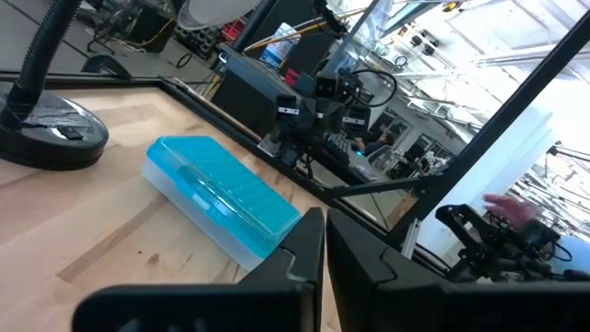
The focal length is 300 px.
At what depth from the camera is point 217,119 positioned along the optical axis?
0.598m

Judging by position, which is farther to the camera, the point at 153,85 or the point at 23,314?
the point at 153,85

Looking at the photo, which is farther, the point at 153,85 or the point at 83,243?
the point at 153,85

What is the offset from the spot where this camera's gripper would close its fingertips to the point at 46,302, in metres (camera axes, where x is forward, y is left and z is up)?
(0.082, 0.173, -0.067)

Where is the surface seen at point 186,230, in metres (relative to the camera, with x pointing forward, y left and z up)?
(0.310, 0.116, -0.063)

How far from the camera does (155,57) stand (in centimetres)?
316.8

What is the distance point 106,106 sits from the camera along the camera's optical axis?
397mm

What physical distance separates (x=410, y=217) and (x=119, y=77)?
679mm

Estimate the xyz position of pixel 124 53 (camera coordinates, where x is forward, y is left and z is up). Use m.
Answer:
(2.837, 1.658, 1.108)

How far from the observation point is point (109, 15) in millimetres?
2697

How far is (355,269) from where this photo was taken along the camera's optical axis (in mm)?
68

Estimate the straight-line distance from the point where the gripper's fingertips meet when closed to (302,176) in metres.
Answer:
0.526

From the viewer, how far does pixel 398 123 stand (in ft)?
12.608

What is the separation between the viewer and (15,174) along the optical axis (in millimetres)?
245

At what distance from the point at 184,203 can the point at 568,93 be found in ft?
13.215

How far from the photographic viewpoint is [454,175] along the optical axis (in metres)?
0.672

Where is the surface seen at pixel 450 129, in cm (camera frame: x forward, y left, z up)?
(389.6, -200.3, 52.3)

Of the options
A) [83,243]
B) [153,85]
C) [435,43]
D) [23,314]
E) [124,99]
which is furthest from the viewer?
[435,43]

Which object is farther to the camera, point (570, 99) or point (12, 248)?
point (570, 99)

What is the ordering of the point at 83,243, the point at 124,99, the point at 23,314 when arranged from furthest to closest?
the point at 124,99
the point at 83,243
the point at 23,314

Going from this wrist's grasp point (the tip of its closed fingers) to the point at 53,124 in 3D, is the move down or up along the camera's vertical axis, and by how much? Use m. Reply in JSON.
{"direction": "up", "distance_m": 0.063}

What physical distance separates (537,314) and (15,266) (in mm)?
274

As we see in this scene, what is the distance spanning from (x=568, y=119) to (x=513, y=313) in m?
4.114

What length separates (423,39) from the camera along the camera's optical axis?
3.918m

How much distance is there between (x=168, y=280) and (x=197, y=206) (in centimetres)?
8.5

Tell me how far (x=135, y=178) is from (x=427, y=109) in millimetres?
4214

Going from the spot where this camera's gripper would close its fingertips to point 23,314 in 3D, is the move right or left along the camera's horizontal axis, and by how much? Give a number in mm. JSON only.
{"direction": "left", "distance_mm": 177}
